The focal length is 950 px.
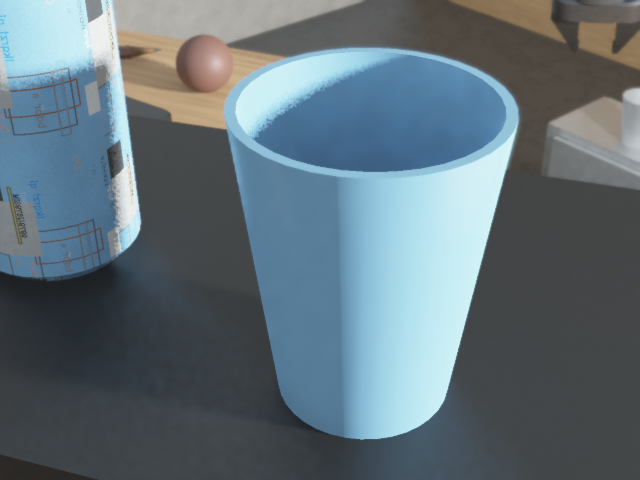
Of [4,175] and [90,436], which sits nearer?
[90,436]

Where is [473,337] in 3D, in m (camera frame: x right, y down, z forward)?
(0.051, 0.032, 0.315)

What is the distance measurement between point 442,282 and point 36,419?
13.0 cm

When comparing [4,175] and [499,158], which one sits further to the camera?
[4,175]

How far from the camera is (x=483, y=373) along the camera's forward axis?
0.984 ft

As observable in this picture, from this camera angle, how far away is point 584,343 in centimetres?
31.2

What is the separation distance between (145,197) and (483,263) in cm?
14.0

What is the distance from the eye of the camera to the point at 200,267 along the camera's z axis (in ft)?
1.14

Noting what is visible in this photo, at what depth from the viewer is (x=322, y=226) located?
227 millimetres

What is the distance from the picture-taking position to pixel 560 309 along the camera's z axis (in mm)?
327

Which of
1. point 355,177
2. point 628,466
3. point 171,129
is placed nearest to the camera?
point 355,177

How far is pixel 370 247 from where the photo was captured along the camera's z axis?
22.8 centimetres

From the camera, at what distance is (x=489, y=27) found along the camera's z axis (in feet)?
13.65

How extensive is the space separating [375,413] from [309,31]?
3979 mm

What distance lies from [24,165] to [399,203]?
0.14 metres

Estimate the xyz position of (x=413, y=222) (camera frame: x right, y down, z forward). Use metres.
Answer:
(0.022, -0.004, 0.225)

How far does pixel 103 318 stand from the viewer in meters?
0.32

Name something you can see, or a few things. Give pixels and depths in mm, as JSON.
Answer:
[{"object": "cup", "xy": [368, 237], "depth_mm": 226}]
